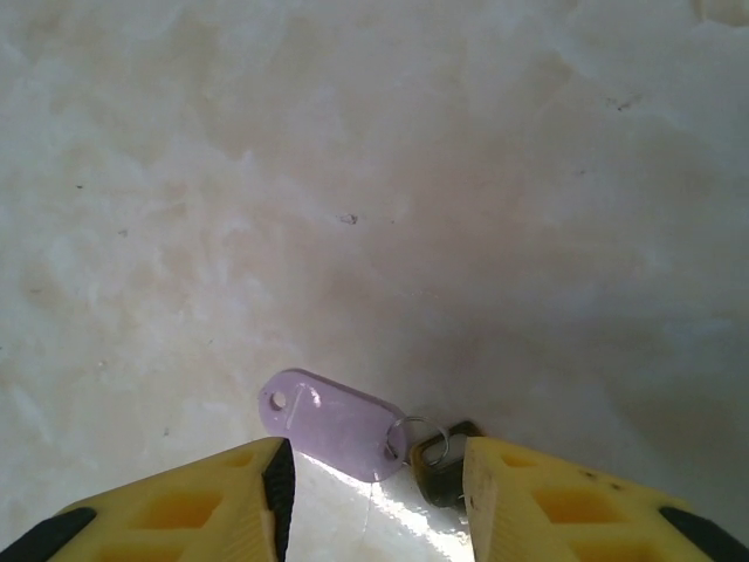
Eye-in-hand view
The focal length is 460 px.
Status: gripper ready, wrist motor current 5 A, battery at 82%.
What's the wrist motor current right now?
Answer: 5 A
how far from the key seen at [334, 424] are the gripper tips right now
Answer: I estimate 1.8 in.
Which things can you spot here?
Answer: A key, a purple tag, a metal ring and yellow gripper fingers.
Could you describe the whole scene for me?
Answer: The camera looks down at a glossy, cream and beige surface with a few small dark specks on it. Near the bottom, a light purple tag is joined by a metal ring to a dark-headed key. Two yellow gripper fingers with black parts reach in from the lower corners.
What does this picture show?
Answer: A key with a pale purple plastic tag lies on a shiny, mottled beige surface, near the yellow fingers of a gripper.
